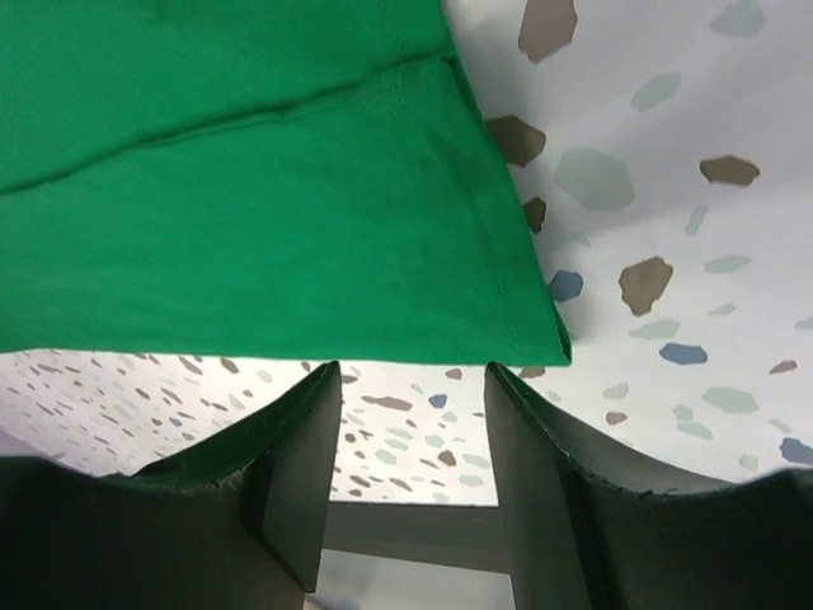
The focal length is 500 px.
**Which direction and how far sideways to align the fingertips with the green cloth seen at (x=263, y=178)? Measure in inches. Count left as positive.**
2.1

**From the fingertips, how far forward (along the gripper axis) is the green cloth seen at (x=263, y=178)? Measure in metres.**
0.070

